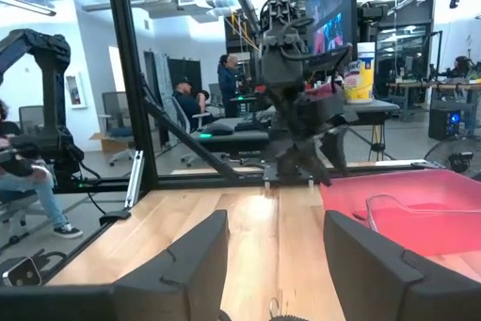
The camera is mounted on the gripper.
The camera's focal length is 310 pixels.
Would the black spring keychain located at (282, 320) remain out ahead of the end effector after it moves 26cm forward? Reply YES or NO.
NO.

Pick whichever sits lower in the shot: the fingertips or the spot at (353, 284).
The spot at (353, 284).

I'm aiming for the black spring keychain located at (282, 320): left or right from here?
Right.

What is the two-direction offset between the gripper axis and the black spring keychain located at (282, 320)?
Right by 2.5cm, then down by 21.4cm.

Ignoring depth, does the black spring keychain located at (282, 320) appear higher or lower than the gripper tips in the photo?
Lower.

